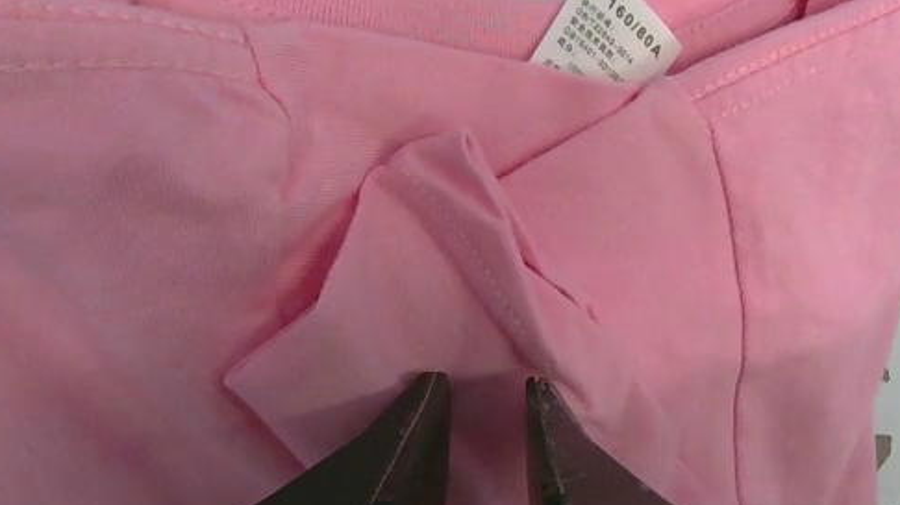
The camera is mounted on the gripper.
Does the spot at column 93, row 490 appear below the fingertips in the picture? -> Yes.
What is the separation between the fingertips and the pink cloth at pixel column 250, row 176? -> I'd put it at 0.063 m.
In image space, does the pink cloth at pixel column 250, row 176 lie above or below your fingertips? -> In the image, the pink cloth at pixel column 250, row 176 is above the fingertips.
